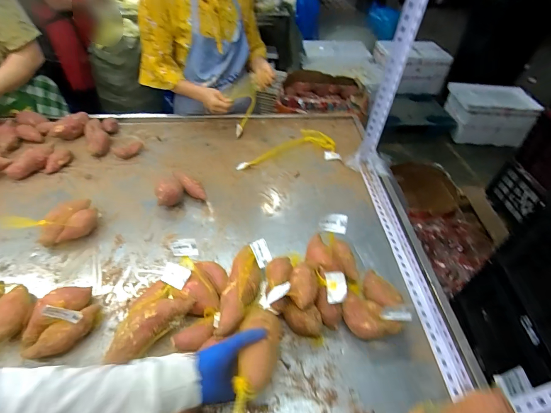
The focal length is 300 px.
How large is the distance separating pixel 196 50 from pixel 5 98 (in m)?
0.67

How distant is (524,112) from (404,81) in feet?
2.92

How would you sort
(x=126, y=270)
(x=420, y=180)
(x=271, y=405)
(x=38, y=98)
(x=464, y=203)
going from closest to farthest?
(x=271, y=405)
(x=126, y=270)
(x=38, y=98)
(x=420, y=180)
(x=464, y=203)

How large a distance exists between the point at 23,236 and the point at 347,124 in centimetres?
105.6

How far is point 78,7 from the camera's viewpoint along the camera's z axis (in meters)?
1.66

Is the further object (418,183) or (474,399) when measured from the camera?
(418,183)

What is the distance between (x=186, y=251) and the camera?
63.2 centimetres

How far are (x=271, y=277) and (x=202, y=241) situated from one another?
0.24m

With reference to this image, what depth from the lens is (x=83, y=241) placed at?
735 mm

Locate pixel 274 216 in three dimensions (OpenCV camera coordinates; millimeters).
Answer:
(-3, 26, 807)

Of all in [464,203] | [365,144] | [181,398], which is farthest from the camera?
[464,203]

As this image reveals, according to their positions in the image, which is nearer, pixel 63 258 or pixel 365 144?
pixel 63 258

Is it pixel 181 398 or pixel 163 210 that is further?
pixel 163 210

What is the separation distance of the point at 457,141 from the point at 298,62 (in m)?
1.36

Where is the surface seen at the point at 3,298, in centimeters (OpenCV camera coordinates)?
(-52.2, 17.7, 57.8)

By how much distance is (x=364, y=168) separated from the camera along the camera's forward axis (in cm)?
95.0

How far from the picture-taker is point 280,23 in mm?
2125

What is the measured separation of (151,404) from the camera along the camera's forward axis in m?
0.36

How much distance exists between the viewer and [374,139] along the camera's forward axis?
0.89 meters

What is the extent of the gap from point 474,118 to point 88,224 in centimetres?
243.2

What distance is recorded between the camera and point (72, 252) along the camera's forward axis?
0.72 metres

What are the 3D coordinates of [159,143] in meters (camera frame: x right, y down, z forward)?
(-0.393, -0.214, 1.021)

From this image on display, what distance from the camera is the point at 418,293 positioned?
2.161 ft
